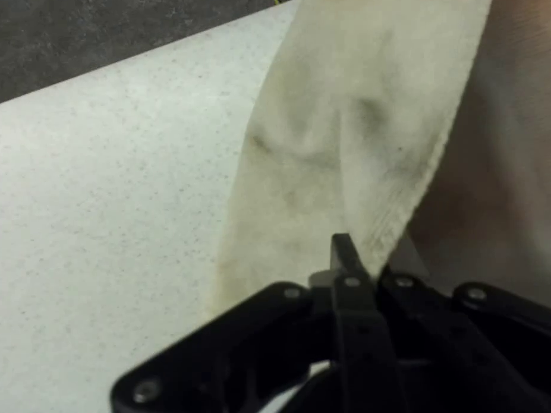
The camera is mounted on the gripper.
**Give the 3D distance separating the surface at 174,198 and the surface at 183,27. Roughly is fine.**
A string stretched from the surface at 174,198 to the surface at 183,27 would measure 119 centimetres.

**Give the 3D distance separating the surface at 399,384 and the surface at 3,342. Roughly is fine.**
A string stretched from the surface at 399,384 to the surface at 3,342 would measure 41 centimetres.

**Give the 3D distance separating the surface at 531,139 and the surface at 8,90. Roughly is fine.**
A string stretched from the surface at 531,139 to the surface at 8,90 would measure 187 centimetres.

**What is the depth value of the surface at 174,198? Roughly is fine.**
The surface at 174,198 lies at roughly 29 centimetres from the camera.

**Need depth of the surface at 531,139 from the camera. Roughly is fine.**
In camera coordinates, the surface at 531,139 has a depth of 20 centimetres.

**what is distance of the surface at 399,384 to the camera
Roughly is fine.**
The camera depth at the surface at 399,384 is 8 centimetres.

